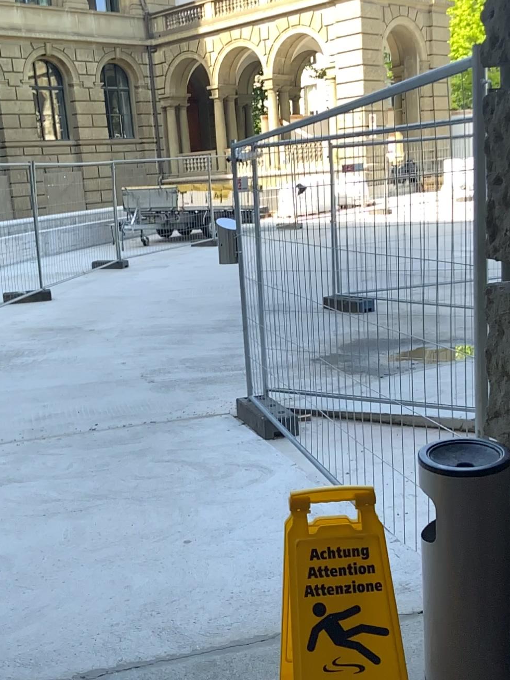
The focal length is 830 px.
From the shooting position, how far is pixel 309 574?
1.88 meters

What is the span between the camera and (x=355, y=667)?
1.85m

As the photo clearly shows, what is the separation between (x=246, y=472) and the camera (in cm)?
427

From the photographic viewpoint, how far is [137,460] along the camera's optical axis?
474 cm

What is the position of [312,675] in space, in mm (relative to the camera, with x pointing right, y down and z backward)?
(127, 739, -1826)

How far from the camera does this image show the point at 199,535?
132 inches

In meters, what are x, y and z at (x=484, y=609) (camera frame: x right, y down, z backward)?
(0.55, 0.65, -2.00)

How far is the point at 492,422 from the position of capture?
2.48m

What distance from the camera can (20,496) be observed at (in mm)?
4201

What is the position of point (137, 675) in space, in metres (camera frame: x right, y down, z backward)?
(-0.32, 0.92, -2.27)

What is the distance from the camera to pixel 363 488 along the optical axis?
6.29 feet

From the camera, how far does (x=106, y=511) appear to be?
3.80 metres
